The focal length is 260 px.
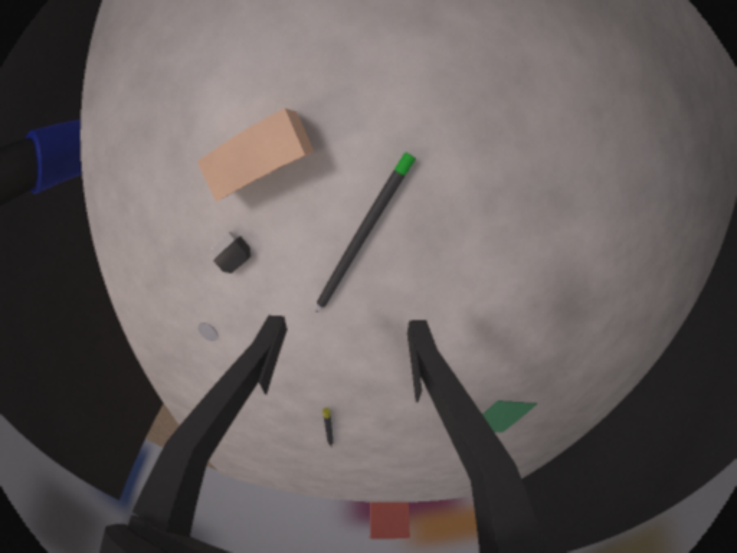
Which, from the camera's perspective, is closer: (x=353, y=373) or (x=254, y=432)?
(x=353, y=373)

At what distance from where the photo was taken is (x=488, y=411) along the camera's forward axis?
0.314 meters

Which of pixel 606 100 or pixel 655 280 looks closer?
pixel 606 100

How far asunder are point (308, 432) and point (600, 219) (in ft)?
1.513

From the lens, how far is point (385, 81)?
135mm

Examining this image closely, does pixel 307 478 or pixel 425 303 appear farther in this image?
pixel 307 478

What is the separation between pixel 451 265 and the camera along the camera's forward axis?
0.660 ft

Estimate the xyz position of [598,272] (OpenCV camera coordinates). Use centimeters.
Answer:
(24.0, -0.4, 20.1)

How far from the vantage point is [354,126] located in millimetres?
150

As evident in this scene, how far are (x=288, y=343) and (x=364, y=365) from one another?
8.1 centimetres

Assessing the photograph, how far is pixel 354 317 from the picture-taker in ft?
0.749

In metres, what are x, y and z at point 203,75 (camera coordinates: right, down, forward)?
(-0.119, -0.145, 0.124)

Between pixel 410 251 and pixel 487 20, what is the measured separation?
186 mm

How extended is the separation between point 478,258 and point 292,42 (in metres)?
0.210

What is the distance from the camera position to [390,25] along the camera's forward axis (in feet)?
0.371

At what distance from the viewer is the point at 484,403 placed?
0.307 meters

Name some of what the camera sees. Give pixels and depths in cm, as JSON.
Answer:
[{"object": "tile", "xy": [505, 414], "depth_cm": 32.3}, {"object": "pen", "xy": [366, 228], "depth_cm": 17.8}, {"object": "pencil", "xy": [328, 428], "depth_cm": 32.0}, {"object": "block", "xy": [255, 153], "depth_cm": 13.5}, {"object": "coin", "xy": [208, 331], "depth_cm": 24.2}, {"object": "plug", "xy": [231, 252], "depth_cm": 18.7}]

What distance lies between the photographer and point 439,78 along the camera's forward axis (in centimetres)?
13.2
